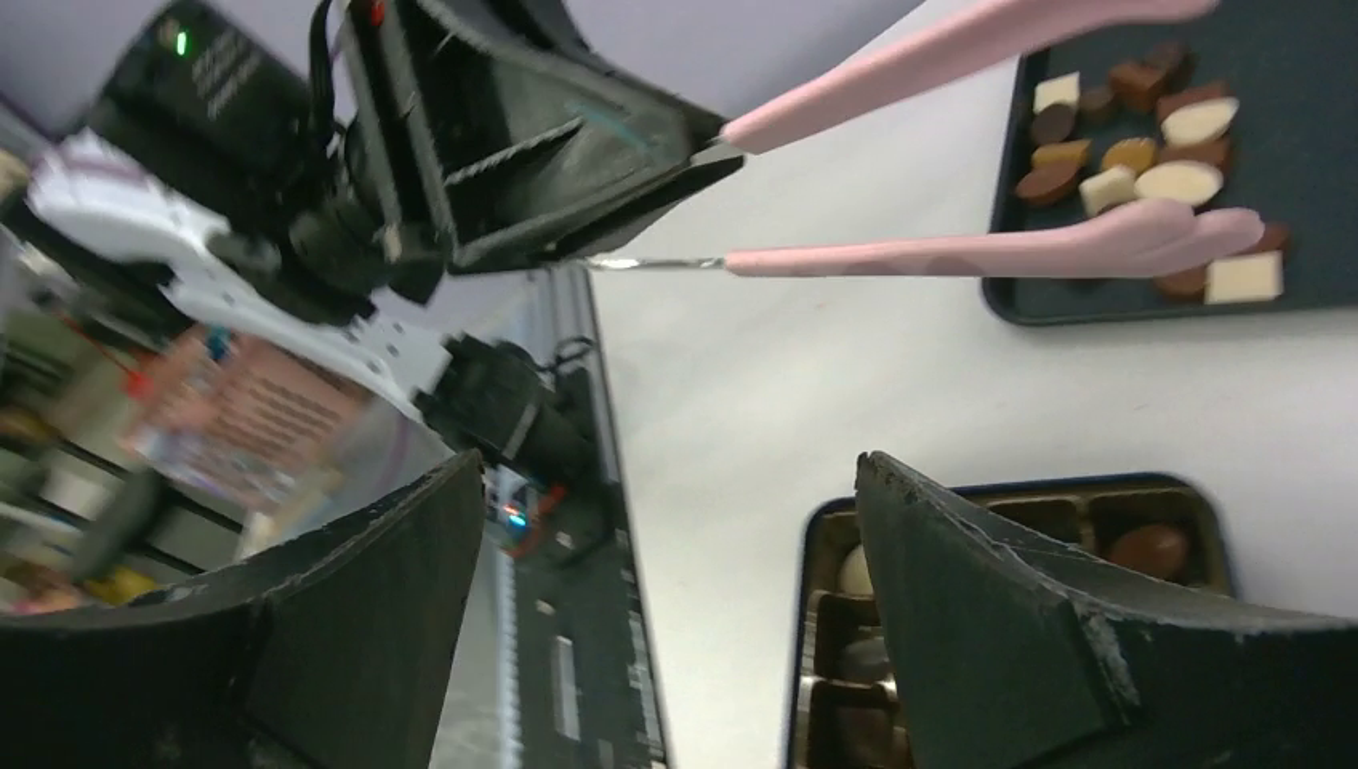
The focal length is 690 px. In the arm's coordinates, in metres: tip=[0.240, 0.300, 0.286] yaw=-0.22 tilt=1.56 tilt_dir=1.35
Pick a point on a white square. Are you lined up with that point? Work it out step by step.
White square: at (1241, 276)
Where the gripper would land if lowered vertically: (956, 726)
Gap right in the image ≈ 0.197 m
Gap up in the image ≈ 0.183 m
Image right, in the arm's axes = (cos(yaw), sin(yaw)) = (cos(-0.22), sin(-0.22)) = (0.976, -0.218)
Image up, in the arm's axes = (-sin(yaw), cos(yaw)) = (0.218, 0.976)
Move = gap right * image right + gap up * image up = 0.197 * (0.976, -0.218) + 0.183 * (0.218, 0.976) = (0.232, 0.136) m
Target = tip + move = (0.240, 0.300) + (0.232, 0.136) = (0.472, 0.436) m
Distance to move = sqrt(0.232^2 + 0.136^2) = 0.269 m
Lined up (within 0.02 m)? 0.269 >= 0.02, so no
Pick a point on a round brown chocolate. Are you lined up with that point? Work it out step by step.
Round brown chocolate: at (1147, 551)
Where the gripper would land if lowered vertically: (956, 726)
Gap right in the image ≈ 0.105 m
Gap up in the image ≈ 0.054 m
Image right, in the arm's axes = (cos(yaw), sin(yaw)) = (cos(-0.22), sin(-0.22)) = (0.976, -0.218)
Image up, in the arm's axes = (-sin(yaw), cos(yaw)) = (0.218, 0.976)
Move = gap right * image right + gap up * image up = 0.105 * (0.976, -0.218) + 0.054 * (0.218, 0.976) = (0.114, 0.030) m
Target = tip + move = (0.240, 0.300) + (0.114, 0.030) = (0.354, 0.330) m
Distance to move = sqrt(0.114^2 + 0.030^2) = 0.118 m
Lined up (within 0.02 m)? 0.118 >= 0.02, so no
